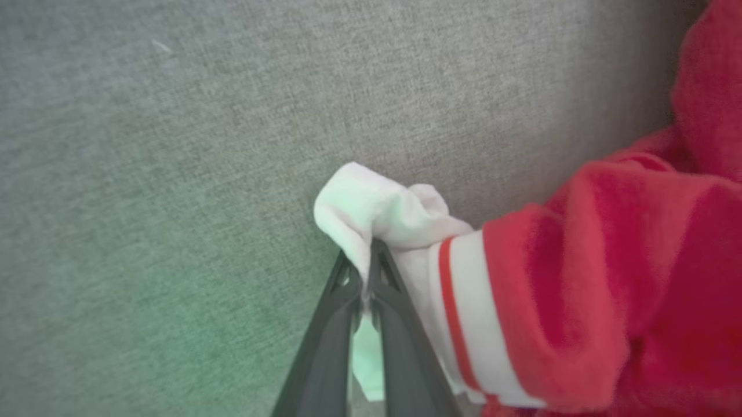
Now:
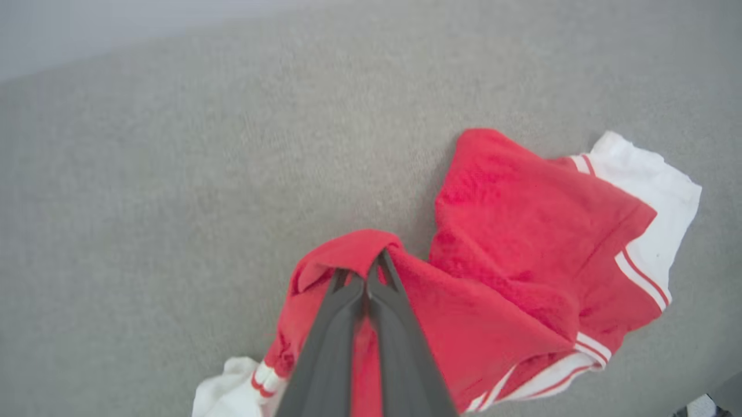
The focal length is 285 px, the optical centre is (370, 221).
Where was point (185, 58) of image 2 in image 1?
out of view
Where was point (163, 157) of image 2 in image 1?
out of view
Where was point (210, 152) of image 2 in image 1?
out of view
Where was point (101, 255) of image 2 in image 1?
out of view
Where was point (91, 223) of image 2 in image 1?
out of view
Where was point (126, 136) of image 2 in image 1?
out of view
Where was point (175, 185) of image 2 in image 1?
out of view
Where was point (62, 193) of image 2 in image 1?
out of view
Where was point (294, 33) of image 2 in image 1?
out of view
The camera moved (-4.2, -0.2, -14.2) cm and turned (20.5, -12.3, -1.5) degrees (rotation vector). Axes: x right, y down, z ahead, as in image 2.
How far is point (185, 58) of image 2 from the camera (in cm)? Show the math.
Match in image 1: out of view, so can't triangulate
Depth ≈ 25.1 cm
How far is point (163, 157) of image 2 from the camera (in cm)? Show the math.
Match in image 1: out of view, so can't triangulate
Depth ≈ 22.8 cm
